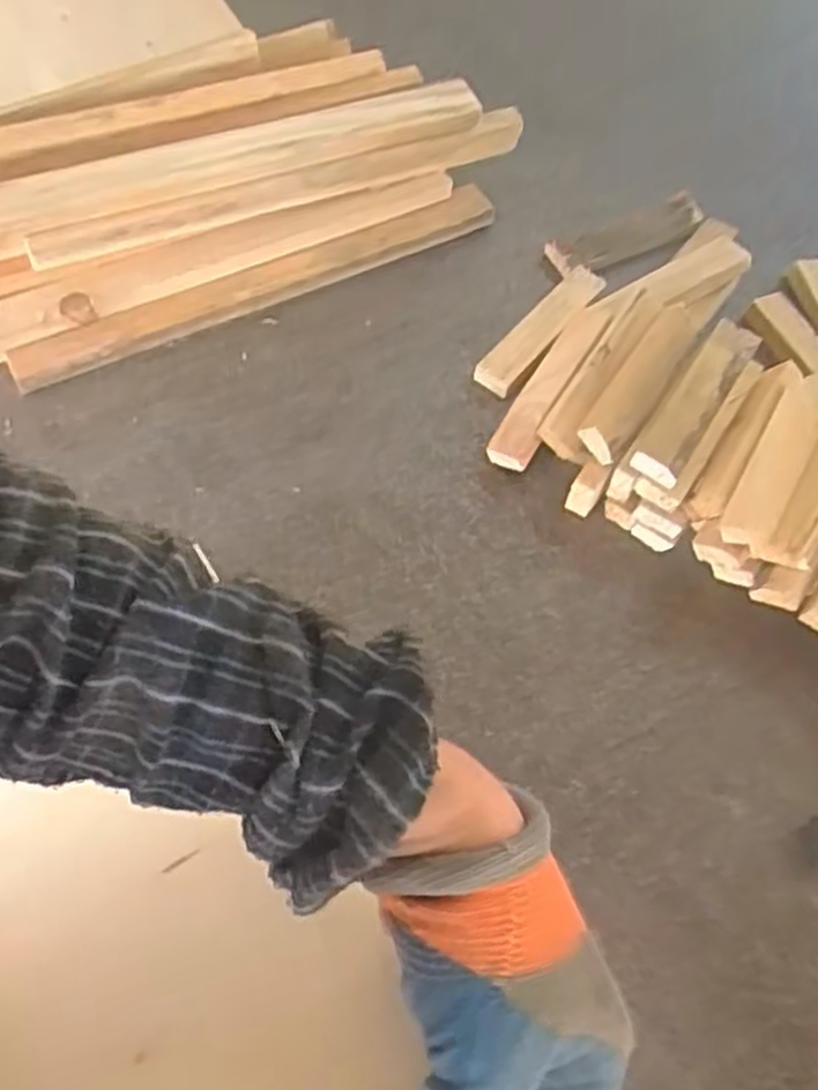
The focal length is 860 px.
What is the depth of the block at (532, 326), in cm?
74.6
